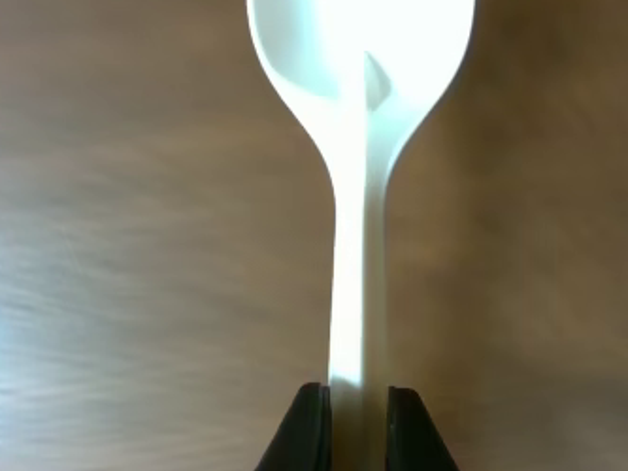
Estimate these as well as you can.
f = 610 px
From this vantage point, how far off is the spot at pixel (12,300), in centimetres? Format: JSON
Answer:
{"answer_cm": 14.0}
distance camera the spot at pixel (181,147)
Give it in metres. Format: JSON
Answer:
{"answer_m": 0.137}
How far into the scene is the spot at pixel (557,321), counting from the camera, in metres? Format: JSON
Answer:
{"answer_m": 0.120}
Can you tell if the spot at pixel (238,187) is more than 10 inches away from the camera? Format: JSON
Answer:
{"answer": false}
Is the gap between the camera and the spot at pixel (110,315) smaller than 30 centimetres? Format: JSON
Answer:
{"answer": true}
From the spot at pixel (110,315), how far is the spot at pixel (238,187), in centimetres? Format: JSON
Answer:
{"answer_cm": 3.9}
